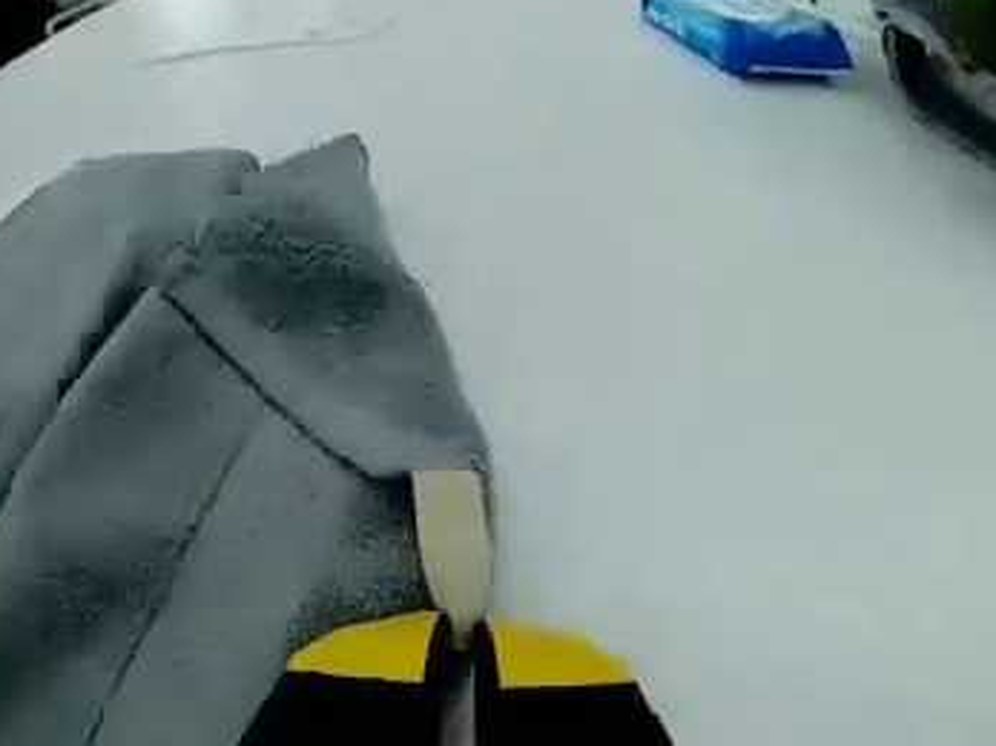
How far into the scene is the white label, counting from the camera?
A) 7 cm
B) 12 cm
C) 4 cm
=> B
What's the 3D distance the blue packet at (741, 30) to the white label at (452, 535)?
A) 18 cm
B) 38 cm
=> B
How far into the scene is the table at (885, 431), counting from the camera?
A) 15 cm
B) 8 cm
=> A
